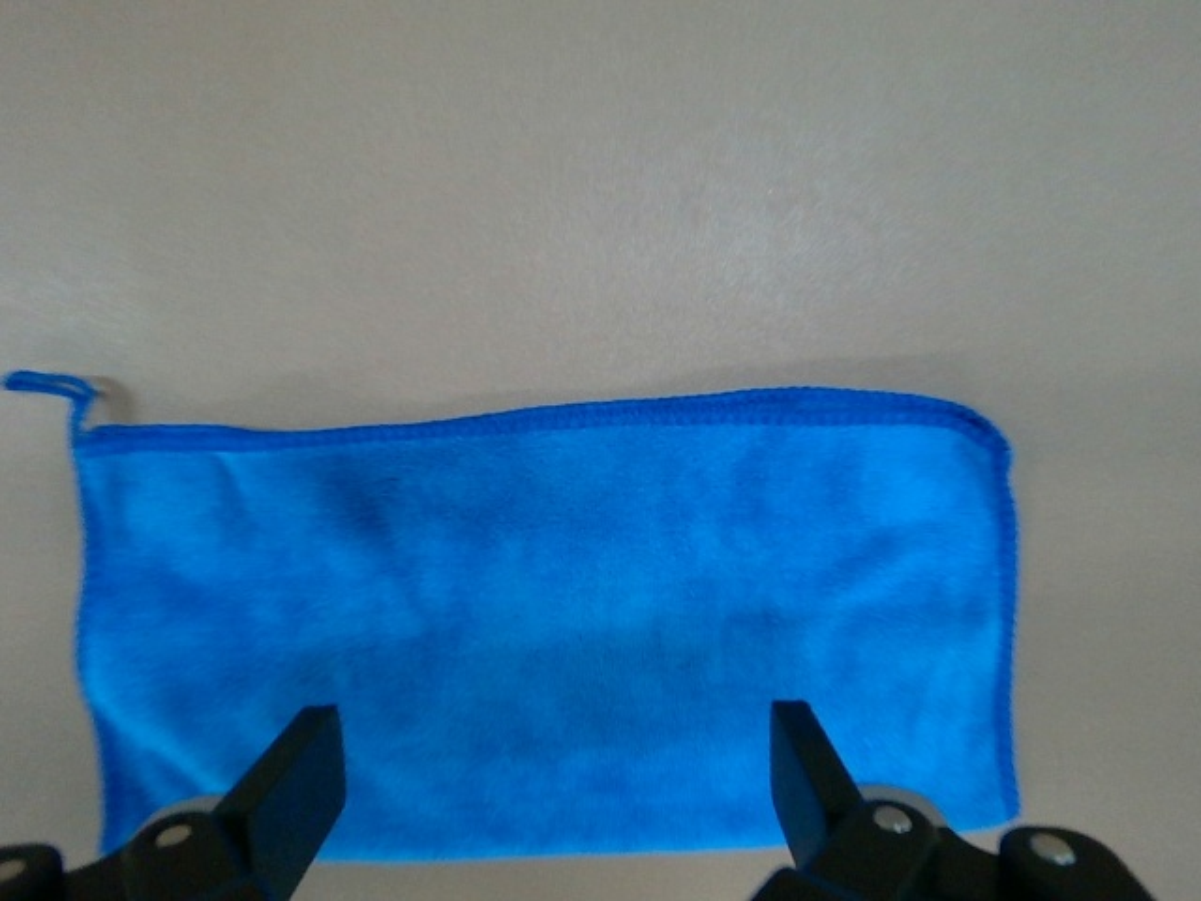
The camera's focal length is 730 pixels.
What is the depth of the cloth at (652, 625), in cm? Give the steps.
Physical size ≈ 29.7 cm
Endpoints: (80, 613), (1012, 633)
Size in pixels = sqrt((1012 - 80)^2 + (633 - 613)^2) = 932 px
Depth = focal length * physical size / size in pixels = 730 * 29.7 / 932 = 23.3 cm
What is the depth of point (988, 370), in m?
0.222
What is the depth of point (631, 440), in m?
0.223
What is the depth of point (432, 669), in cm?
23.3
